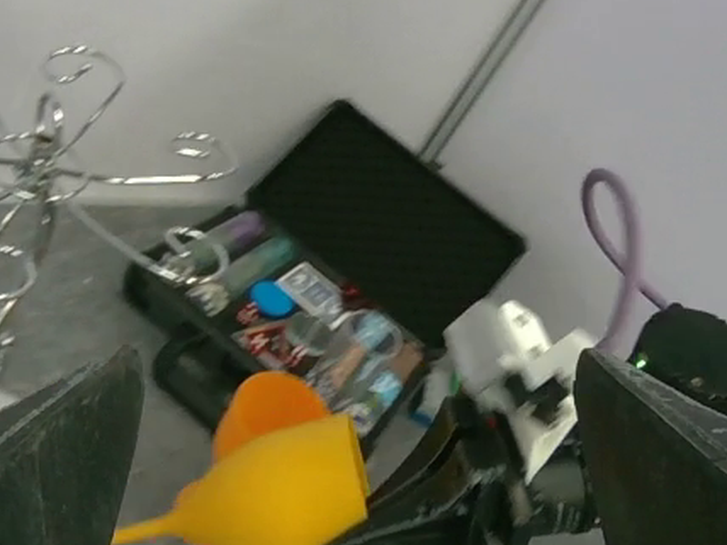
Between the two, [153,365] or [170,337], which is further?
[170,337]

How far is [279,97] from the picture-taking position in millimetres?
968

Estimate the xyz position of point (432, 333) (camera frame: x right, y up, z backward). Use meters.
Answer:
(0.088, -0.078, -0.941)

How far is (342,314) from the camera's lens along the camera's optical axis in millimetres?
890

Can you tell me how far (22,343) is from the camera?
0.72 meters

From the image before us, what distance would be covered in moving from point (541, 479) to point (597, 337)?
2.236ft

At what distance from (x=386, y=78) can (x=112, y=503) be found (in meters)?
0.97

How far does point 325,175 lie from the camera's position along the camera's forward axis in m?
0.99

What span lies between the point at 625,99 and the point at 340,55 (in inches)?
14.94

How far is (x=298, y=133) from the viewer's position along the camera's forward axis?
1.04 m

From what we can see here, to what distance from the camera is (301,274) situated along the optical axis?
0.91 m

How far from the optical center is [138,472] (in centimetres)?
68.0

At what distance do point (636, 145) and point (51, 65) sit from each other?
27.87 inches

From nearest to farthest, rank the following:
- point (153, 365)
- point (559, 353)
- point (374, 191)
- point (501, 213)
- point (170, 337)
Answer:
point (559, 353) → point (153, 365) → point (170, 337) → point (374, 191) → point (501, 213)

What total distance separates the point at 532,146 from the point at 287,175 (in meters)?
0.36

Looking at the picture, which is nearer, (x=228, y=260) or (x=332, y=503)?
(x=332, y=503)

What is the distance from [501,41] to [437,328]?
449mm

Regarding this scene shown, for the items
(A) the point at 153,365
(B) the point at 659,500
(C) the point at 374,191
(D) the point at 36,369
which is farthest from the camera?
(C) the point at 374,191

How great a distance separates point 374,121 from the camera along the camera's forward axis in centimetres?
100.7

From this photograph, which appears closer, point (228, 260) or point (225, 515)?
point (225, 515)

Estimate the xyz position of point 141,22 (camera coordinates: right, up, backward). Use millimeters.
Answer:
(-239, 270, -794)

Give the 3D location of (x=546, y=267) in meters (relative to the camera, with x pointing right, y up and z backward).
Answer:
(0.263, 0.007, -1.056)

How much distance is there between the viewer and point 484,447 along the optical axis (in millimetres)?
348
